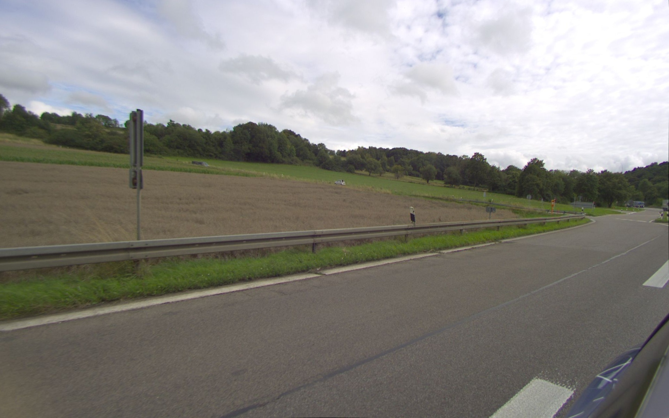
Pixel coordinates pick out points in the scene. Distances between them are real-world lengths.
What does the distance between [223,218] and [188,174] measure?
150 feet

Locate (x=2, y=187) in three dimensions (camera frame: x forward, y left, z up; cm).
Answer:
(2877, 2721, 137)

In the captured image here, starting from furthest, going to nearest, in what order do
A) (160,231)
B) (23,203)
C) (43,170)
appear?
(43,170), (23,203), (160,231)

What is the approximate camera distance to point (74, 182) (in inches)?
1539

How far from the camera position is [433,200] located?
62.3m

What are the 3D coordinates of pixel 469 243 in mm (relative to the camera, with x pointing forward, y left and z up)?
(12746, -5147, -1366)

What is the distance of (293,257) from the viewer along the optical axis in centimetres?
777

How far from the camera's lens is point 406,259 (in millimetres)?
9093

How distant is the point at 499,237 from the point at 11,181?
4323cm

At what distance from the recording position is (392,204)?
1888 inches

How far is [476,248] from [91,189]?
3516 cm

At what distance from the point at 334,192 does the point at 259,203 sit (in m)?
24.0

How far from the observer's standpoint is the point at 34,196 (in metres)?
25.5

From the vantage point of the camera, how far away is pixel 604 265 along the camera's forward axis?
8.85 metres

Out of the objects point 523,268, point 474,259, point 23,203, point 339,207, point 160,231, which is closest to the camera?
point 523,268

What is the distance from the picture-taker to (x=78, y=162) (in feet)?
204

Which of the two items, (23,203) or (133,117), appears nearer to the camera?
(133,117)

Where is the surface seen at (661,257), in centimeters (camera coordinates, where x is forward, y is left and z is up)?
(1015, -973, -149)

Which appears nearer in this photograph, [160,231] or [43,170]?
[160,231]

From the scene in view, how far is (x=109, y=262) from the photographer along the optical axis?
569 centimetres

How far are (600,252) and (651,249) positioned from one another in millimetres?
2827

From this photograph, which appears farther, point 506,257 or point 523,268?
point 506,257

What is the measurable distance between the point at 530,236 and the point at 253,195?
30673 millimetres
